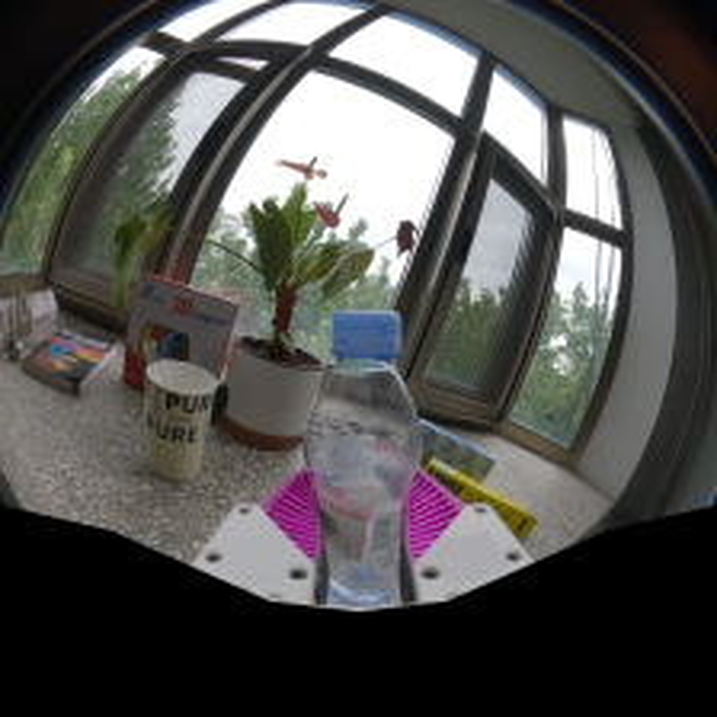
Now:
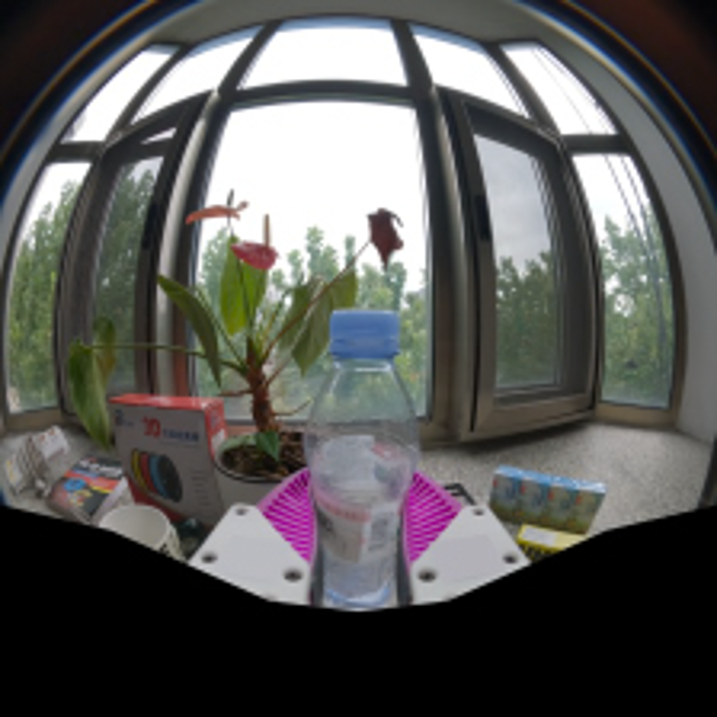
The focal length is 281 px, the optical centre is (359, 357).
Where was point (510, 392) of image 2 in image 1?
[435, 380]
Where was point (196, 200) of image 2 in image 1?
[252, 132]
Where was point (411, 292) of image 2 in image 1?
[388, 277]
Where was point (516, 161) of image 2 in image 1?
[513, 212]
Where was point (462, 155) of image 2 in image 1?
[473, 191]
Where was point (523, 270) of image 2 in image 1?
[476, 295]
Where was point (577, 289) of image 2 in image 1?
[516, 326]
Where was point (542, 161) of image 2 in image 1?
[535, 220]
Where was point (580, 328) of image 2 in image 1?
[507, 355]
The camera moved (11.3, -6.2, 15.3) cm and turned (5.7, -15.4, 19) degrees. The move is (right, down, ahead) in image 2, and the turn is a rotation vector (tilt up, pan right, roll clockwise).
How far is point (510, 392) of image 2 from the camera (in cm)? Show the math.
Same point in image 1: (435, 380)
Lens distortion: too large to triangulate
Estimated depth ~ 72.7 cm
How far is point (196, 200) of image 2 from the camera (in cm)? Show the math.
Same point in image 1: (252, 132)
Lens distortion: too large to triangulate
Estimated depth ~ 58.6 cm
